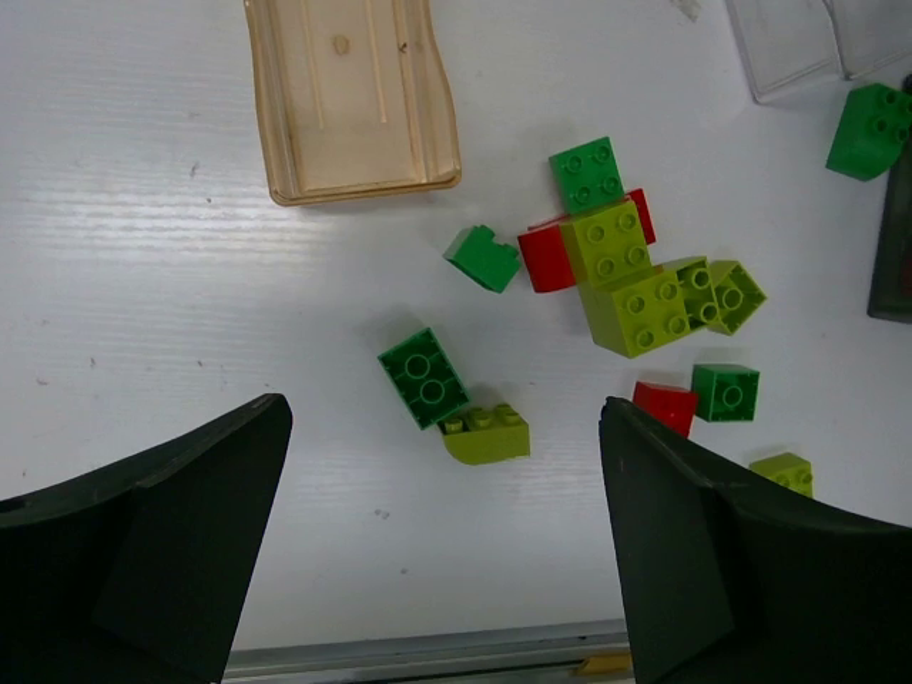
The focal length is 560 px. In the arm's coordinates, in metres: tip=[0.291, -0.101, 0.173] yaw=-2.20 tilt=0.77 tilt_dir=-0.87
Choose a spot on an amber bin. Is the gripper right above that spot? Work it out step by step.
Amber bin: pixel (349, 99)
Where the gripper would land: (378, 334)
Offset right in the image ~ -0.014 m
Offset up in the image ~ 0.122 m
Image right, in the arm's axes = (cos(yaw), sin(yaw)) = (cos(-2.20), sin(-2.20)) = (-0.589, -0.808)
Image up, in the arm's axes = (-sin(yaw), cos(yaw)) = (0.808, -0.589)
Move = offset right * image right + offset up * image up = -0.014 * (-0.589, -0.808) + 0.122 * (0.808, -0.589) = (0.107, -0.061) m
Target = tip + move = (0.291, -0.101) + (0.107, -0.061) = (0.398, -0.162) m
Distance to move = sqrt(0.107**2 + (-0.061)**2) = 0.123 m
Lined up (within 0.02 m)? 0.123 >= 0.02, so no
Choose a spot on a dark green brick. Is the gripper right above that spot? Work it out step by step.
Dark green brick: pixel (422, 378)
Where the gripper would land: (378, 334)
Offset right in the image ~ 0.022 m
Offset up in the image ~ -0.021 m
Image right, in the arm's axes = (cos(yaw), sin(yaw)) = (cos(-2.20), sin(-2.20)) = (-0.589, -0.808)
Image up, in the arm's axes = (-sin(yaw), cos(yaw)) = (0.808, -0.589)
Move = offset right * image right + offset up * image up = 0.022 * (-0.589, -0.808) + (-0.021) * (0.808, -0.589) = (-0.030, -0.005) m
Target = tip + move = (0.291, -0.101) + (-0.030, -0.005) = (0.261, -0.106) m
Distance to move = sqrt((-0.030)**2 + (-0.005)**2) = 0.030 m
Lined up (within 0.02 m)? 0.030 >= 0.02, so no
